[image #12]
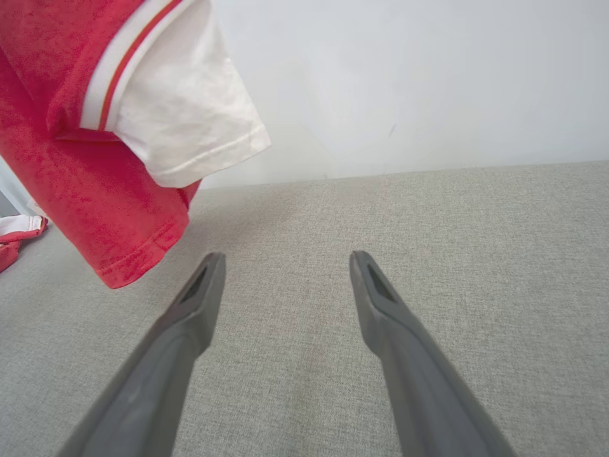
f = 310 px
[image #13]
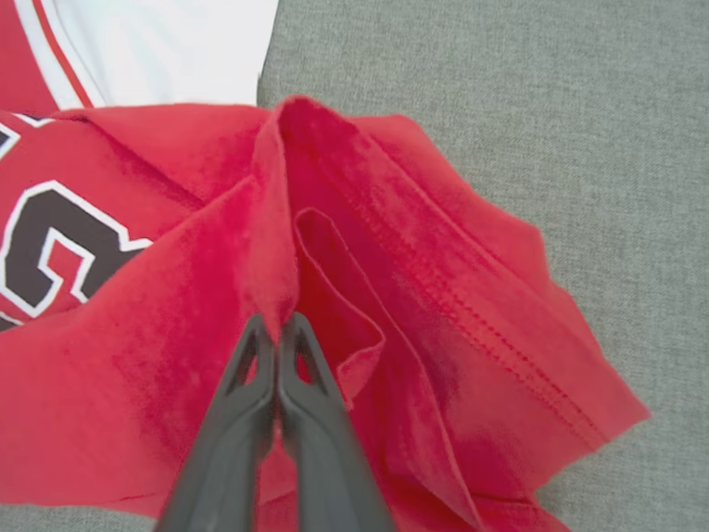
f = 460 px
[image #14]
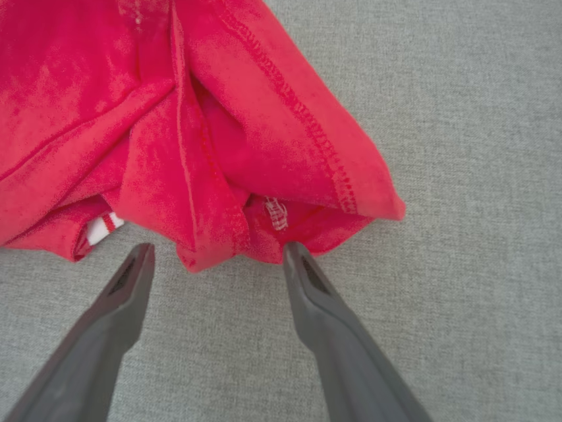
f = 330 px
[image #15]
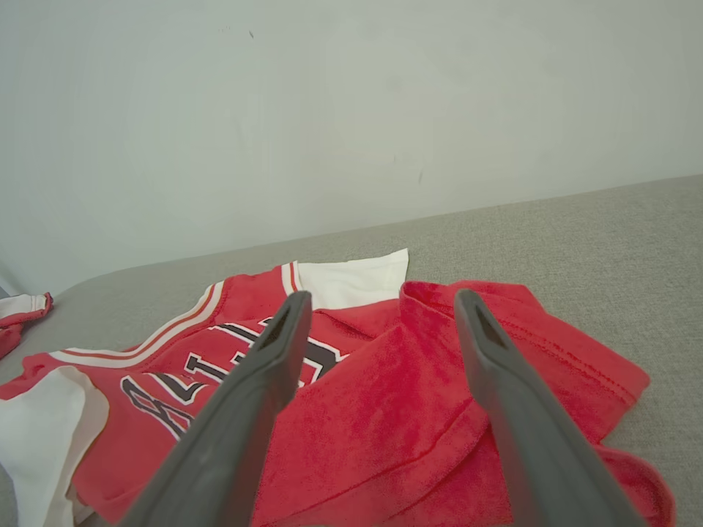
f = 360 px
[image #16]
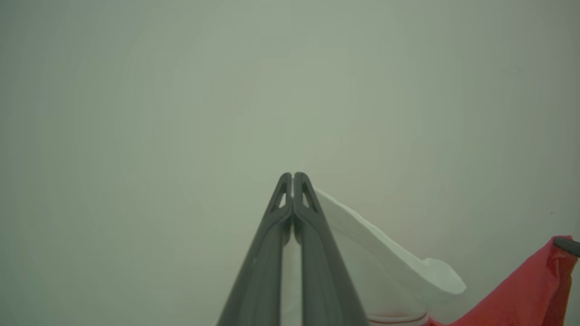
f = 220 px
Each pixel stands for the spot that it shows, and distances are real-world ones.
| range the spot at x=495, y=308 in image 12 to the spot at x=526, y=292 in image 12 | 0.9 in |
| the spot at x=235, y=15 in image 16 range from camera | 14.5 in |
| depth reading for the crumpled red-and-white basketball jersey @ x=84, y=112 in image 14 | 4.1 in |
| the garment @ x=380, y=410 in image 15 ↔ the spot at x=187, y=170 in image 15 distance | 23.4 in |
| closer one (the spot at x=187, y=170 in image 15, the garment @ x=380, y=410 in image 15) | the garment @ x=380, y=410 in image 15 |
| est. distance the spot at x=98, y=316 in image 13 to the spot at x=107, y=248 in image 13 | 1.0 in |
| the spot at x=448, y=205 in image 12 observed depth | 10.9 in |
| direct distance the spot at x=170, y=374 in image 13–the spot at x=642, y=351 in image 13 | 5.9 in |
